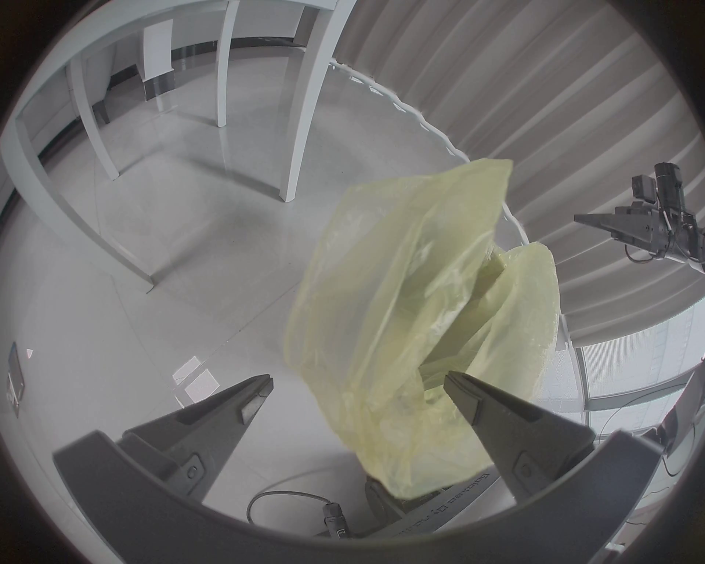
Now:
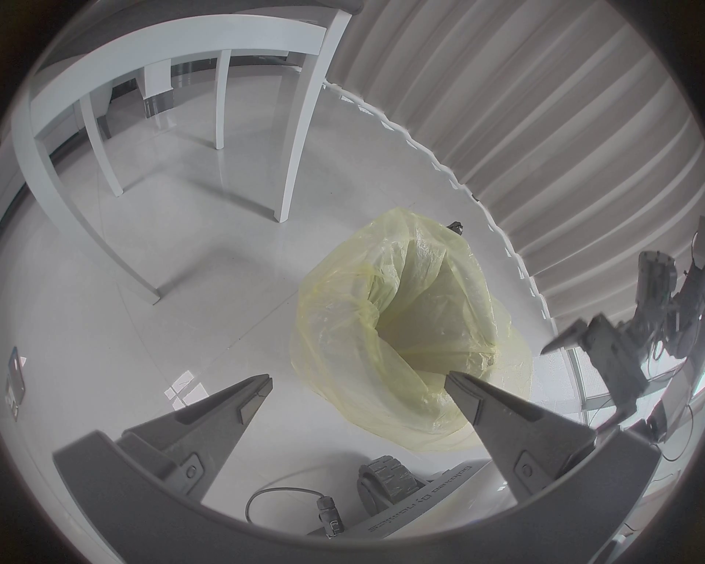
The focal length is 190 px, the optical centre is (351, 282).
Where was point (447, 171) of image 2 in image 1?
[462, 156]
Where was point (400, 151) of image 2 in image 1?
[414, 133]
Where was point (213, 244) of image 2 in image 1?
[212, 226]
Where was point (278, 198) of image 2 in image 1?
[283, 176]
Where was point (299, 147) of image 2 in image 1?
[308, 115]
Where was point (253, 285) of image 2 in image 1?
[255, 271]
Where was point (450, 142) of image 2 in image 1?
[465, 127]
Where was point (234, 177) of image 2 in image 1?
[236, 155]
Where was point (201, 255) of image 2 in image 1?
[198, 237]
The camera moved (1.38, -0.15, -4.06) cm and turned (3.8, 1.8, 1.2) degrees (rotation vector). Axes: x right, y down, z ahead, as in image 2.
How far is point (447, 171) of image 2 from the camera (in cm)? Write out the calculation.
Same point in image 1: (462, 156)
Lens distortion: too large to triangulate
Estimated depth ≈ 104.1 cm
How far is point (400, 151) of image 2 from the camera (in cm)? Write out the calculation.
Same point in image 1: (414, 133)
Lens distortion: too large to triangulate
Estimated depth ≈ 90.7 cm
